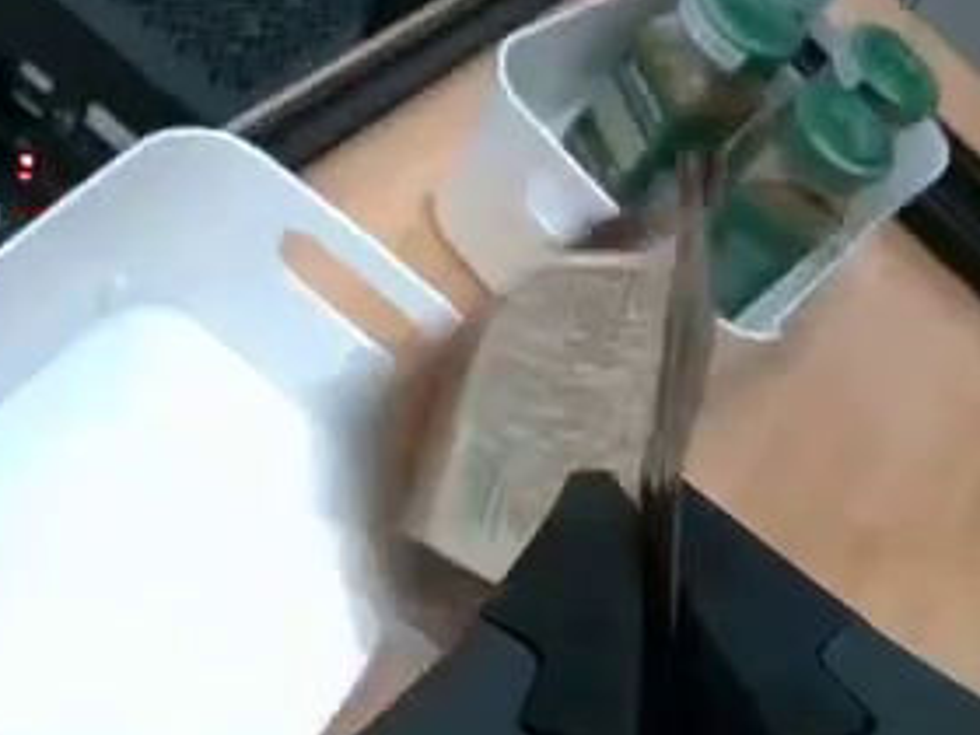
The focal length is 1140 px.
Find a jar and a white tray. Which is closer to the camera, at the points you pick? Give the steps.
Jar: at (684, 89), depth ≈ 42.0 cm
White tray: at (22, 554), depth ≈ 31.1 cm
Depths: 31.1 < 42.0
Answer: white tray
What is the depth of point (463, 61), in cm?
48.4
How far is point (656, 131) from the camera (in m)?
0.433
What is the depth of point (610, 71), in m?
0.444
